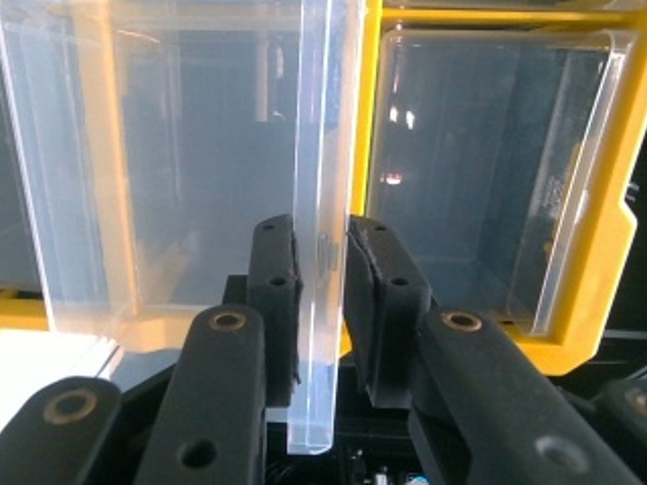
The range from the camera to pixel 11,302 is 18.5 centimeters.
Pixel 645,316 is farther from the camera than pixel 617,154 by 158.4 centimeters.
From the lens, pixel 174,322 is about 18.3 centimeters away.
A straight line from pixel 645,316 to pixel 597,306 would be 192.3 centimeters long.
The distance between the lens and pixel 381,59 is 16.2 centimeters.
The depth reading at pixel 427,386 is 7.6 centimeters.
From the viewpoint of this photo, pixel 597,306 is 18.6 centimeters away.
